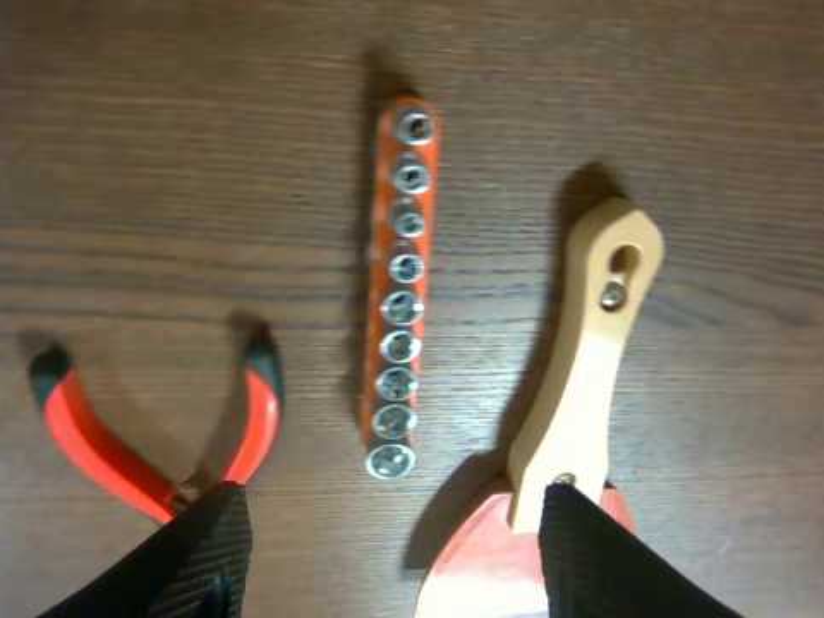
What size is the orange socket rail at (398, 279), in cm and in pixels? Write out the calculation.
Actual size: about 13.0 cm
Edge pixels: (385, 478), (411, 96)
Size in pixels = sqrt((411 - 385)^2 + (478 - 96)^2) = 383 px
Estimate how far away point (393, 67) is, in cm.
15.8
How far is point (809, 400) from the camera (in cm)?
23.2
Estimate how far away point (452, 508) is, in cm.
23.0
